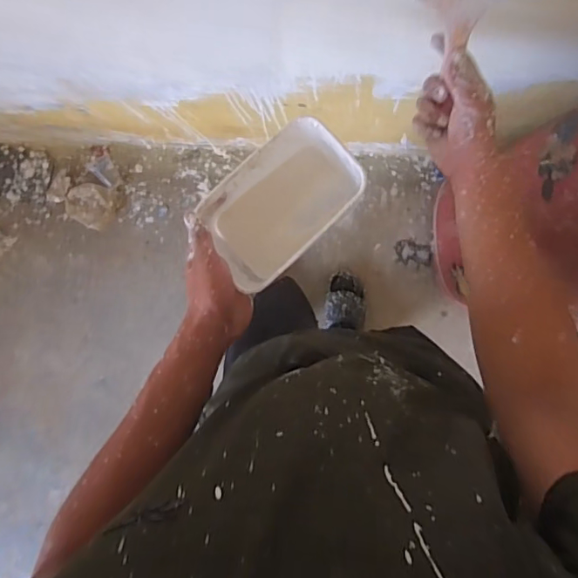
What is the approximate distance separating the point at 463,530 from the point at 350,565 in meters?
0.061

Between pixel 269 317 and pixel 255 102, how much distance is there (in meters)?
0.445

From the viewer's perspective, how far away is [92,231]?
150.5cm

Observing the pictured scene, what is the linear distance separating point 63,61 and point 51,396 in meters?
1.086

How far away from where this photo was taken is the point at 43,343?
5.031 ft

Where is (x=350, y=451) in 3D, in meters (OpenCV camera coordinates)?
(0.038, 0.098, 0.338)

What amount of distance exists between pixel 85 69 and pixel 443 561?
2.944 feet

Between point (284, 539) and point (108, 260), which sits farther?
point (108, 260)

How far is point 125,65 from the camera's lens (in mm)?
818

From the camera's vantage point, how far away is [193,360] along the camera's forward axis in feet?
1.603

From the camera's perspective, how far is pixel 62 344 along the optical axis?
1.547 metres

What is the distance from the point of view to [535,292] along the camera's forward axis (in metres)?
0.451

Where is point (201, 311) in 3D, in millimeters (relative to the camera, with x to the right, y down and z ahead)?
(-84, 18, 489)

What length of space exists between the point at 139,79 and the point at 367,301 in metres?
0.897

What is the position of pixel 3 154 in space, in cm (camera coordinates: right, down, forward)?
(-91.4, -43.4, 153.7)

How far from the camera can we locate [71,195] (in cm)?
150.7

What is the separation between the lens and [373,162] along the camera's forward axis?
1.427 m

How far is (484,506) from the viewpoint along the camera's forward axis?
28.9cm

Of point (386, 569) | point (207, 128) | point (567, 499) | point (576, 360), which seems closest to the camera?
point (386, 569)

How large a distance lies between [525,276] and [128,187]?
1.286 m

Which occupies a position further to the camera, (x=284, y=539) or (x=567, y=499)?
(x=567, y=499)

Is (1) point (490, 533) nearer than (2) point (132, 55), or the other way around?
(1) point (490, 533)

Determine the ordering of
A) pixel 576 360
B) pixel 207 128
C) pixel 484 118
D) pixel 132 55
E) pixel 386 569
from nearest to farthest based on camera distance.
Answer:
pixel 386 569
pixel 576 360
pixel 484 118
pixel 132 55
pixel 207 128
